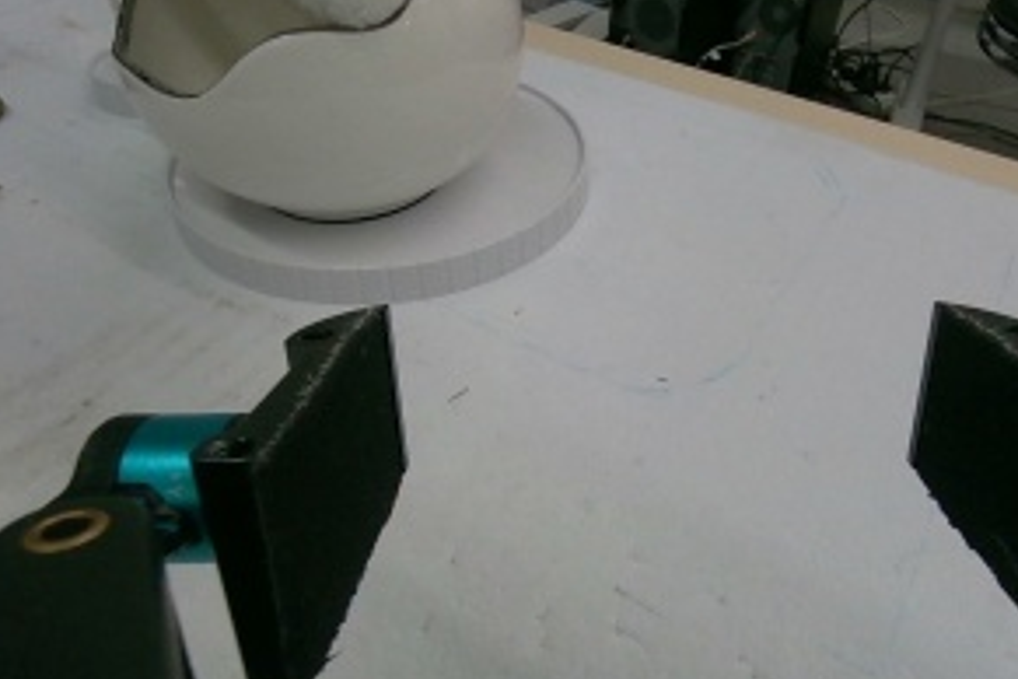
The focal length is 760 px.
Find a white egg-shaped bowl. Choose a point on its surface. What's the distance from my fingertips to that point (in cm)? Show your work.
Where the fingertips would meet: pixel (657, 439), depth: about 11.2 cm
White egg-shaped bowl: pixel (348, 117), depth: about 22.6 cm
Ahead = object depth - fingertip depth = 22.6 - 11.2 = 11.4 cm
Right of the fingertips: about -8.3 cm
Down from the fingertips: about -8.9 cm
Distance = sqrt(ahead^2 + right^2 + down^2) = sqrt(11.4^2 + (-8.3)^2 + (-8.9)^2) = 16.7 cm
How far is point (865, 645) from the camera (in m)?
0.185
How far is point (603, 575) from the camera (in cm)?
19.5
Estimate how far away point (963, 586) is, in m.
0.197
